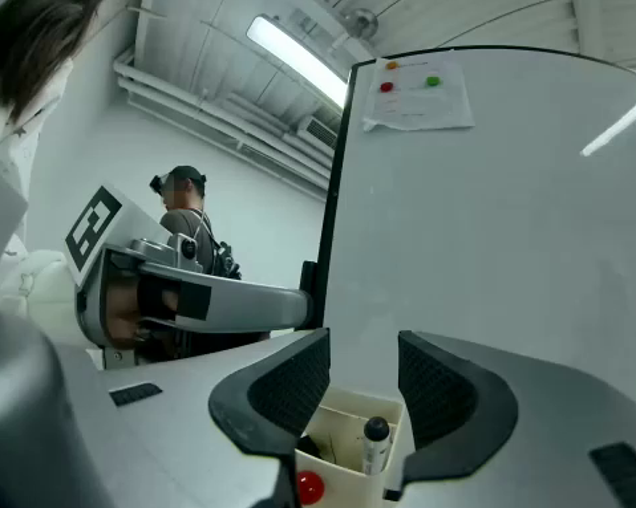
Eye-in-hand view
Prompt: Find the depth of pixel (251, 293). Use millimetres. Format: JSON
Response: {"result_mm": 115}

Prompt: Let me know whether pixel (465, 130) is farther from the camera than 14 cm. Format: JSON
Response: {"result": true}

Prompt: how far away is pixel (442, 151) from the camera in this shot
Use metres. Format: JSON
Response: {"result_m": 0.243}

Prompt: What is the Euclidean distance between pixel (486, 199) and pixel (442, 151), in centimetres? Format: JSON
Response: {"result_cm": 10.3}

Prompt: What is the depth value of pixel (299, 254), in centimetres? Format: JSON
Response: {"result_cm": 251.9}

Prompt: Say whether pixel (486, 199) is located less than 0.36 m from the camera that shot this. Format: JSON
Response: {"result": true}

